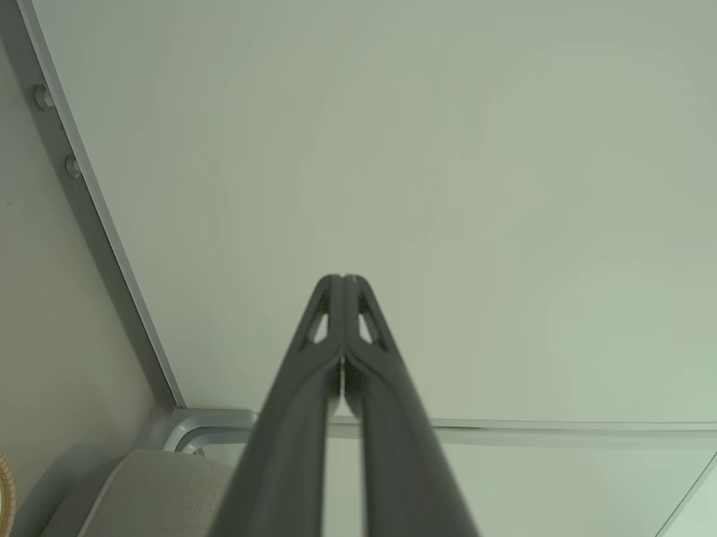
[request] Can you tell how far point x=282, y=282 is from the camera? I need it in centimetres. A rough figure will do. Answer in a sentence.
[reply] Point x=282, y=282 has a depth from the camera of 70 centimetres.
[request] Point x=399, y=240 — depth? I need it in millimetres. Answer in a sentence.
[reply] In this image, the depth of point x=399, y=240 is roughly 648 millimetres.
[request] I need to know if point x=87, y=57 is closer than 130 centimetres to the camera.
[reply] yes
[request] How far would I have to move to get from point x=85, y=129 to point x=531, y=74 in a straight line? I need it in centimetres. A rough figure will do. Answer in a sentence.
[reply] In the real scene, point x=85, y=129 and point x=531, y=74 are separated by 59 centimetres, point to point.
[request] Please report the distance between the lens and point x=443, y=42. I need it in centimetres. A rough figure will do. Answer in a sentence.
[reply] From where the picture was taken, point x=443, y=42 is about 50 centimetres away.
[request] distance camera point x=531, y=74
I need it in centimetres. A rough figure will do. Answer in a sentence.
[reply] Point x=531, y=74 lies at roughly 51 centimetres from the camera.
